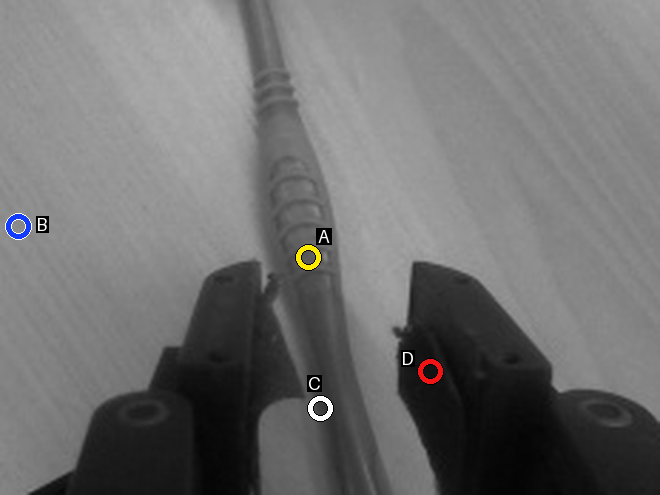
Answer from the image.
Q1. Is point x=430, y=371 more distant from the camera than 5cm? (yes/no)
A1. Yes

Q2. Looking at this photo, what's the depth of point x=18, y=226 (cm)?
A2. Point x=18, y=226 sits about 13.3cm away.

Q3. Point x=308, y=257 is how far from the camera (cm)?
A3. Estimated at 13.9cm.

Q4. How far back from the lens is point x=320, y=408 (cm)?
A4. 13.8cm or so.

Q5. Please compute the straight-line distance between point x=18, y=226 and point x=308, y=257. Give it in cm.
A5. ~6.5cm

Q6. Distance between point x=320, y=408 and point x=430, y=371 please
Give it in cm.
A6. Just about 5.6cm.

